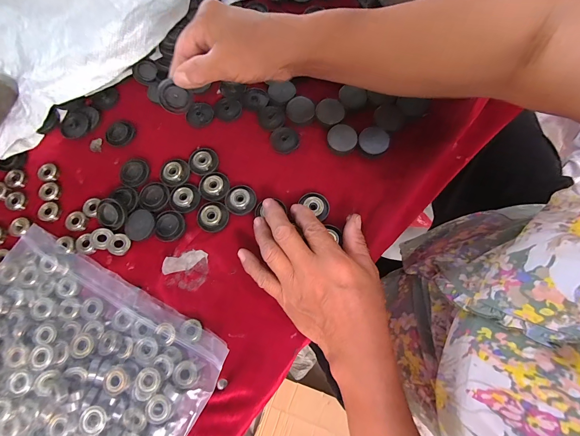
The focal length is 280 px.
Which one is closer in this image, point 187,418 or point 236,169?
point 187,418

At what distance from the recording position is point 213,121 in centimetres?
34.0

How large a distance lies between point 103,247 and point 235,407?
204 millimetres

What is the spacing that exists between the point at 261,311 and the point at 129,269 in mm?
144

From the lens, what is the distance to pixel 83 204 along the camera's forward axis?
31.1cm

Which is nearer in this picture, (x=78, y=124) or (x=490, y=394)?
(x=490, y=394)

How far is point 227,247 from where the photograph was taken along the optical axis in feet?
0.976

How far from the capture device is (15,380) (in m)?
0.247

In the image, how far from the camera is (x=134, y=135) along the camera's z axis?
13.41 inches

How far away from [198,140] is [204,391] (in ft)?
0.858

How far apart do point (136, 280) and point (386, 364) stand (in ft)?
0.821

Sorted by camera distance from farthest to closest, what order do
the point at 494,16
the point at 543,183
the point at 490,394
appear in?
the point at 543,183, the point at 494,16, the point at 490,394

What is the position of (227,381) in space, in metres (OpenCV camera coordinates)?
(-0.058, 0.151, 0.260)

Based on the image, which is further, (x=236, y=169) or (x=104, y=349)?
(x=236, y=169)

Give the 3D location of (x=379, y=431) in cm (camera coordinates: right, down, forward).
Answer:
(7.2, 17.2, 22.8)

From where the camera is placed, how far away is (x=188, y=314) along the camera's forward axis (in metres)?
0.275

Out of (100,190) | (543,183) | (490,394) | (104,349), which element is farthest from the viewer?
(543,183)

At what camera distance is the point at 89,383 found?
24.7 cm

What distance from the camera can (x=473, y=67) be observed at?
0.251 m

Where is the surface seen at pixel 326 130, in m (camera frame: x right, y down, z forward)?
(0.042, -0.100, 0.321)

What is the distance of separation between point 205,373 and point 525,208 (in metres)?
0.440

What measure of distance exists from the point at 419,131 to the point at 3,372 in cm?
46.1

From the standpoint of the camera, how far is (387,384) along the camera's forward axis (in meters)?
0.233
